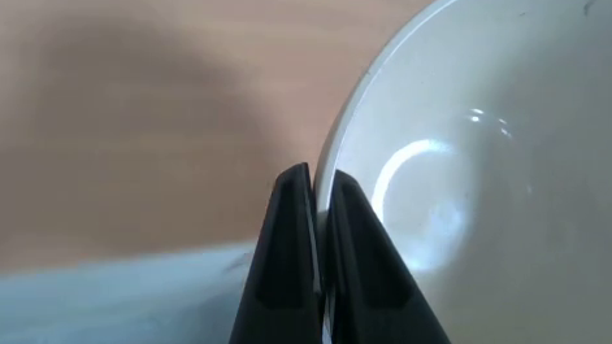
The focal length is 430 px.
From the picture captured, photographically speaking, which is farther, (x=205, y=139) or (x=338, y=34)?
(x=338, y=34)

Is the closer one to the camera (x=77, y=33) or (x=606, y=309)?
(x=606, y=309)

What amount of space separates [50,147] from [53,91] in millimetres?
28

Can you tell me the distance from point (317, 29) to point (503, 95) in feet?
0.508

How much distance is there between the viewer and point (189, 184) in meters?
0.190

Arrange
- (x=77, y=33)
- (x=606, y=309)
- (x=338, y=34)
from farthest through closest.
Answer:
1. (x=338, y=34)
2. (x=77, y=33)
3. (x=606, y=309)

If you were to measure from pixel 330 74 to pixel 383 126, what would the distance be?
0.424 feet

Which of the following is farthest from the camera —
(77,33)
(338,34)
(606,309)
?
(338,34)

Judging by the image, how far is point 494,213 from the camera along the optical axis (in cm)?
16.3

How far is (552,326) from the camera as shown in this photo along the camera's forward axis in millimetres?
145

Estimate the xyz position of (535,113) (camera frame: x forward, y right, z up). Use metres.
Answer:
(0.157, 0.082, 0.021)

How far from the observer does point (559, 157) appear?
15.8 centimetres

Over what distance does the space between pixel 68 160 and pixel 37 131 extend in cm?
1.7

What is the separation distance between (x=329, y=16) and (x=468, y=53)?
17.1 centimetres

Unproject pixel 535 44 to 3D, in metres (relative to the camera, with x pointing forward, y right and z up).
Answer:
(0.140, 0.073, 0.040)

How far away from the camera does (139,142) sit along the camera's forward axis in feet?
0.614

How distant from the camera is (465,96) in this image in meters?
0.153

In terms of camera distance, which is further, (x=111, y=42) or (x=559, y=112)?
(x=111, y=42)

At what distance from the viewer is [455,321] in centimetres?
15.8

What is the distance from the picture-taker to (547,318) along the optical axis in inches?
5.79

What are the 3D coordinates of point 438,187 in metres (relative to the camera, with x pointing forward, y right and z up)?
(0.163, 0.050, -0.006)

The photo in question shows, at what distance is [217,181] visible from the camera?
19.7 centimetres

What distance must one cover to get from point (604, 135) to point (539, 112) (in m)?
0.022
